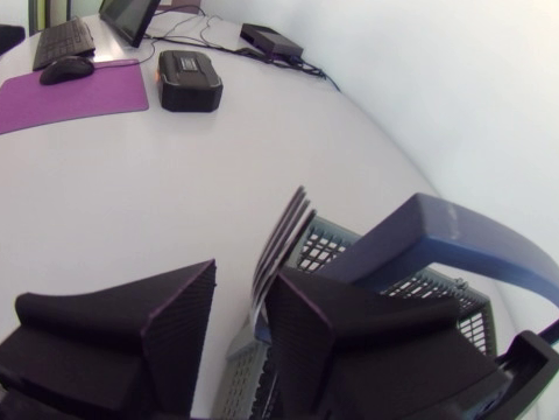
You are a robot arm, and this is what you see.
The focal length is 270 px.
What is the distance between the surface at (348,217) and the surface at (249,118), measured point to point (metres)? 0.242
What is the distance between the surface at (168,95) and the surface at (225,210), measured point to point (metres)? 0.224
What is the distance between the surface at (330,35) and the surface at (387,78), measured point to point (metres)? 0.257
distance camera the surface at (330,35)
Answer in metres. 0.691
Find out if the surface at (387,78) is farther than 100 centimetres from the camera no
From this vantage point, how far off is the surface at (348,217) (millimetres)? 371
